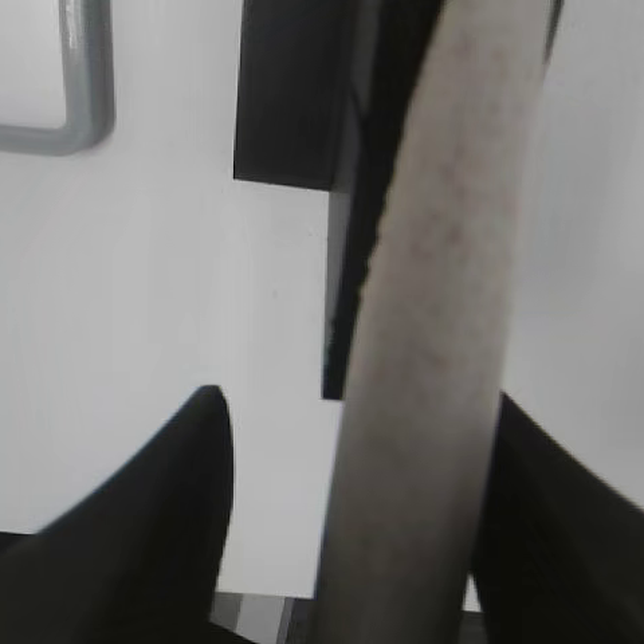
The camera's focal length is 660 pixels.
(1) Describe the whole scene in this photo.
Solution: A long, pale greyish object with faint speckles runs from the top to the bottom of the view, with dark gripper fingers on either side of it. Behind it are plain white surfaces with black rectangular parts near the top centre. A grey bar-shaped handle or frame is partly visible in the top left corner.
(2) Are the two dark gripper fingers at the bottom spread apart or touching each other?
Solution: The two fingers are spread apart.
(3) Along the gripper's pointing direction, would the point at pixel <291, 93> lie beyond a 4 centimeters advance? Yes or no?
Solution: yes
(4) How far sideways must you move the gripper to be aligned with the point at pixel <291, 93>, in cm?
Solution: left by 1.4 centimeters
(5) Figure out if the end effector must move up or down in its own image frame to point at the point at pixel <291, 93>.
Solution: up
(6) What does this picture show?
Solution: It shows a close-up of a long, pale object between dark gripper fingers, in front of white surfaces with black parts.
